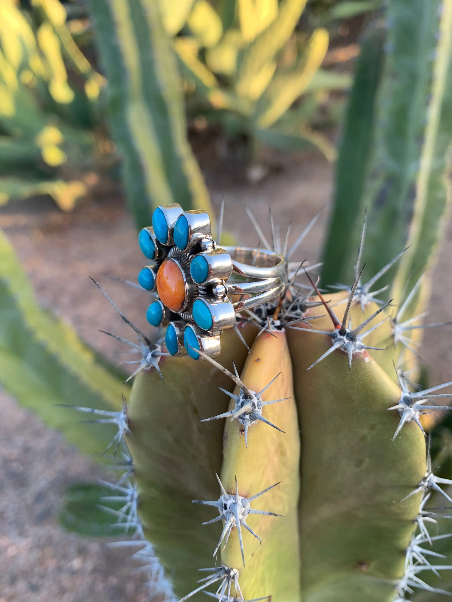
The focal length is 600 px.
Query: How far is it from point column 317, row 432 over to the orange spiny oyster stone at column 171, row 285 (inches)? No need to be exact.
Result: 2 in
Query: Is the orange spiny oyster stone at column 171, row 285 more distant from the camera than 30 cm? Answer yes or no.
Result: No
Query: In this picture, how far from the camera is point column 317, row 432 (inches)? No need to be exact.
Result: 5 in
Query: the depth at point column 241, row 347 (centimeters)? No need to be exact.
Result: 14 cm
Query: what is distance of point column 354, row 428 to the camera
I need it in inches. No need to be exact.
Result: 5 in
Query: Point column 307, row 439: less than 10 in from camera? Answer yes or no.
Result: Yes
